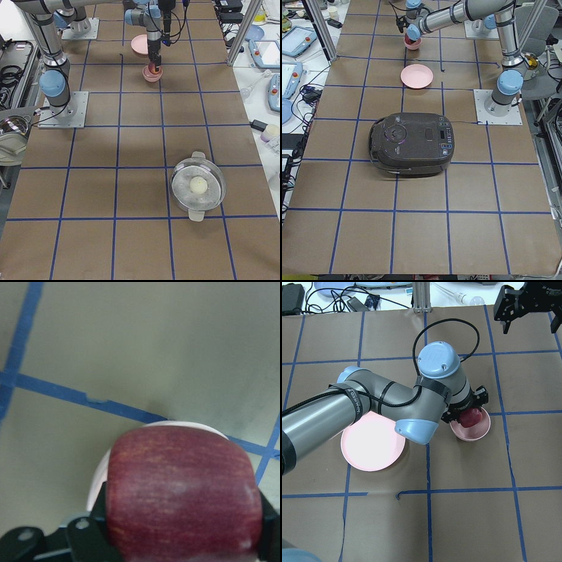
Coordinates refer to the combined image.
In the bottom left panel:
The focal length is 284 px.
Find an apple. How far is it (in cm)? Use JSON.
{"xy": [184, 494], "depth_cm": 11.4}
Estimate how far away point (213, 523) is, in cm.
11.3
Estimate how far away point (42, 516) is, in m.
0.232
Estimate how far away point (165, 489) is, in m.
0.114
